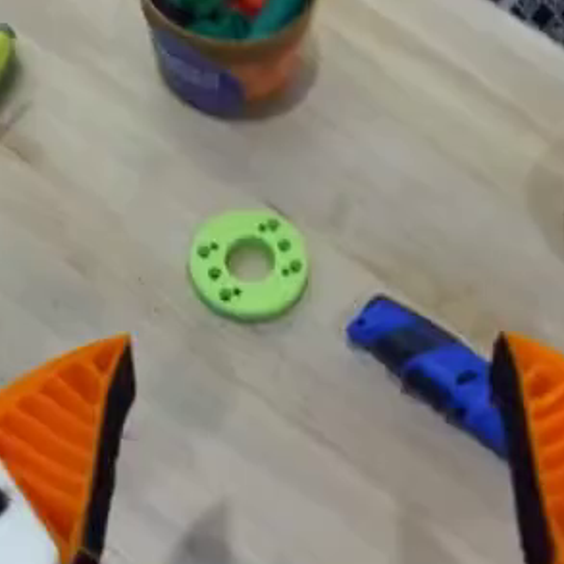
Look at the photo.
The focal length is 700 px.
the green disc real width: 0.089 m.
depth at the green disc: 0.515 m.
